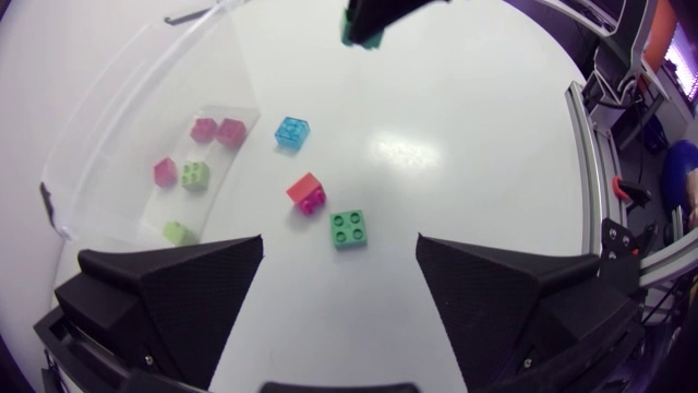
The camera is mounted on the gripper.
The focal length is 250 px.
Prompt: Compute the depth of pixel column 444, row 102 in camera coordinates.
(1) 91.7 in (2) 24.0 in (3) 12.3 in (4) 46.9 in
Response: (3) 12.3 in

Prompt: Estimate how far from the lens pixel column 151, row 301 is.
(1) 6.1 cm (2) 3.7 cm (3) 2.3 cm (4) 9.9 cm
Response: (2) 3.7 cm

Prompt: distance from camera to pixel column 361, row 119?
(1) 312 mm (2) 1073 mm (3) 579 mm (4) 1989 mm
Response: (1) 312 mm

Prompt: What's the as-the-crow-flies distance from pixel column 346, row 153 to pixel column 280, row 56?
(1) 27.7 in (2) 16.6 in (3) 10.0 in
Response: (3) 10.0 in

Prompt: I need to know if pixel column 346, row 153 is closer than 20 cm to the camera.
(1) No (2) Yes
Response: (1) No

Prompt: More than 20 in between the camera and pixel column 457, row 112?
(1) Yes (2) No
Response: (2) No

